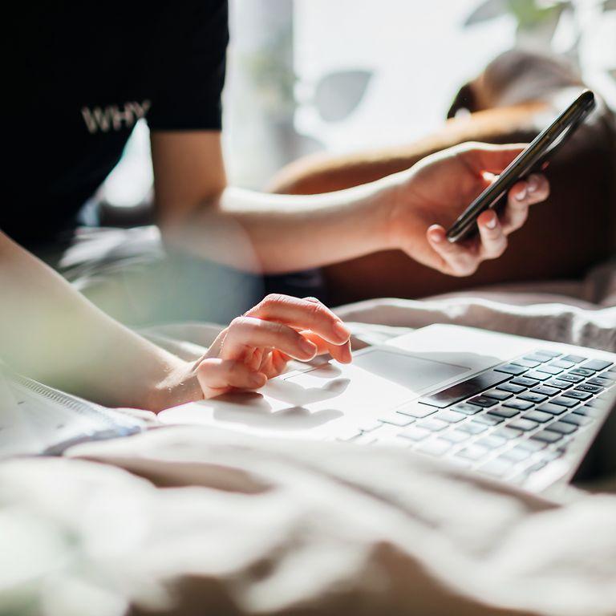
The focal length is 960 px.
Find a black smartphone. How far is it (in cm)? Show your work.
Location: (524, 165)
Opposite edges: (448, 239), (593, 96)
Span in pixels = √((593 − 448)² + (239 − 96)²) = 204 px
Real span ≈ 15.3 cm
Depth = focal length × real span / span in pixels = 960 × 15.3 / 204 = 72.0 cm
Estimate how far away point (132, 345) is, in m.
0.721
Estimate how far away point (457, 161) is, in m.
0.837
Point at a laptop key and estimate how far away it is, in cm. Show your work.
Location: (464, 389)
Opposite edges: (422, 403), (508, 374)
Span in pixels = √((508 − 422)² + (403 − 374)²) = 91 px
Real span ≈ 5.7 cm
Depth = focal length × real span / span in pixels = 960 × 5.7 / 91 = 60.1 cm
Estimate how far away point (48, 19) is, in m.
0.934
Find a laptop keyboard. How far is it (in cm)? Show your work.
Location: (502, 414)
Opposite edges: (338, 438), (615, 380)
Span in pixels = √((615 − 338)² + (438 − 380)²) = 283 px
Real span ≈ 16.7 cm
Depth = focal length × real span / span in pixels = 960 × 16.7 / 283 = 56.7 cm
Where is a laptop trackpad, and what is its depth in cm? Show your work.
Location: (391, 370)
Opposite edges: (285, 379), (469, 368)
Span in pixels = √((469 − 285)² + (379 − 368)²) = 184 px
Real span ≈ 12.6 cm
Depth = focal length × real span / span in pixels = 960 × 12.6 / 184 = 65.7 cm
